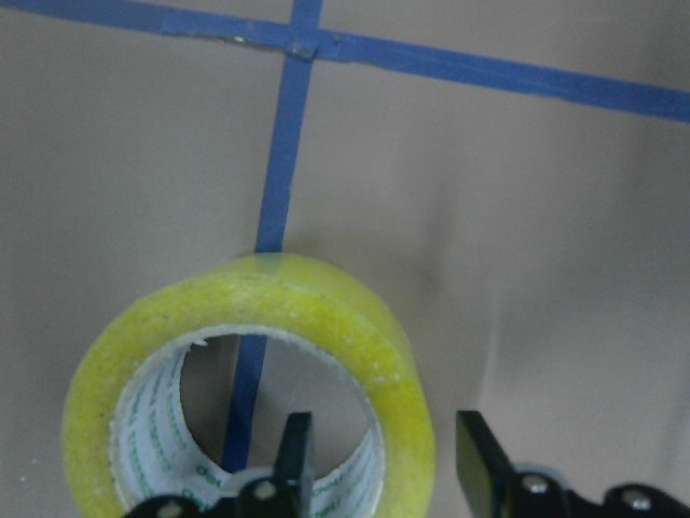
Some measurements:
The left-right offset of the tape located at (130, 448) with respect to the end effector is 8.0 cm to the left.
